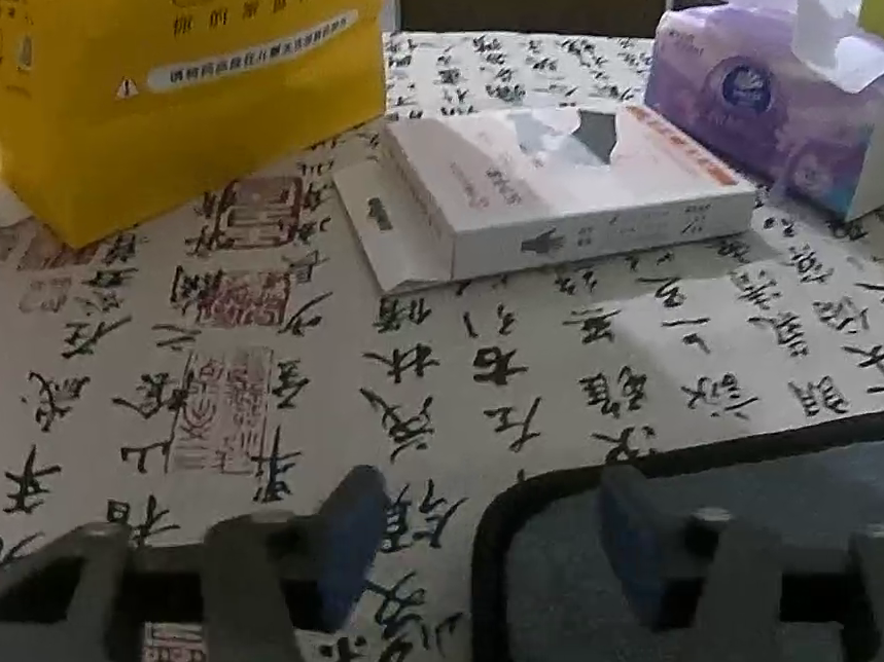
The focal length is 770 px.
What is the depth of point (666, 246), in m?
0.296
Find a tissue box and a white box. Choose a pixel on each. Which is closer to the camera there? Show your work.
Tissue box: at (809, 103), depth ≈ 30.5 cm
White box: at (495, 191), depth ≈ 27.5 cm
Compare the depths: 27.5 < 30.5
Closer to the camera: white box
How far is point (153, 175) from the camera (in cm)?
27.7
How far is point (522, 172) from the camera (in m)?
0.287
